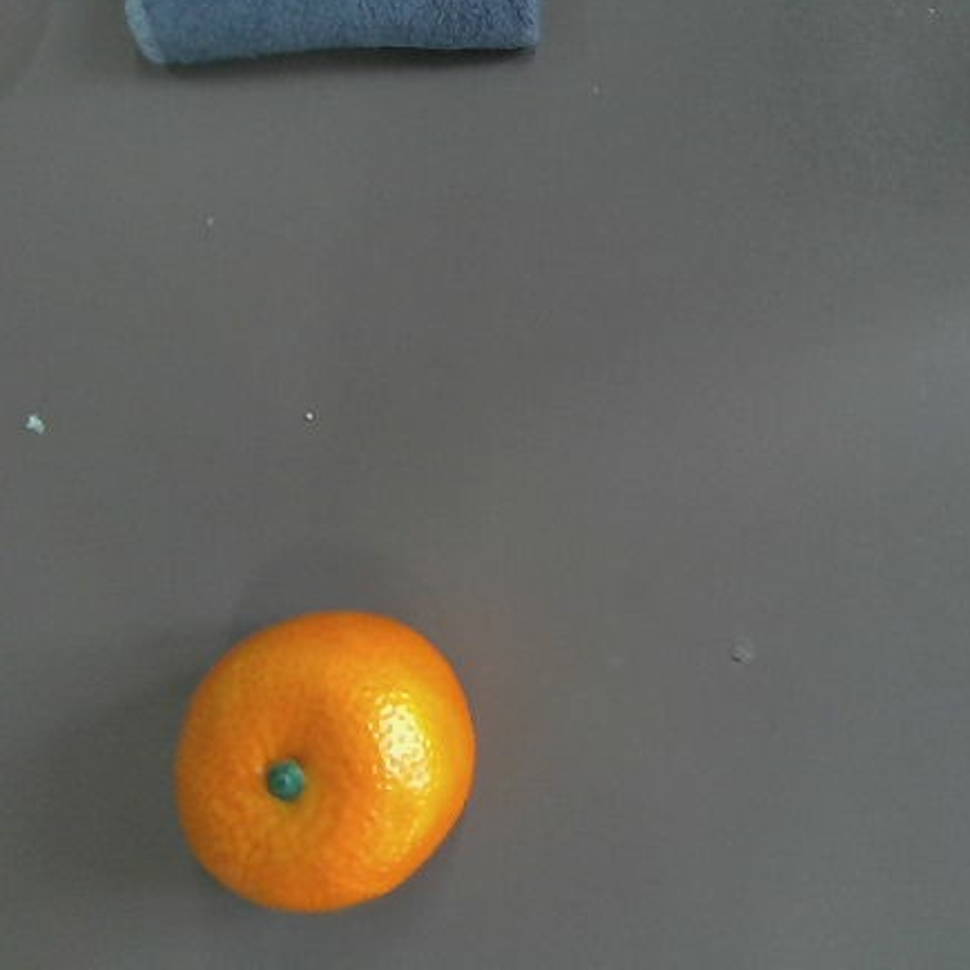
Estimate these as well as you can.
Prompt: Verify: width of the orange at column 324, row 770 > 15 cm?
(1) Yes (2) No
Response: (2) No

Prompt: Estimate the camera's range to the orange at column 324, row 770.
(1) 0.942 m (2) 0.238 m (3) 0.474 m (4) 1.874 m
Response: (2) 0.238 m

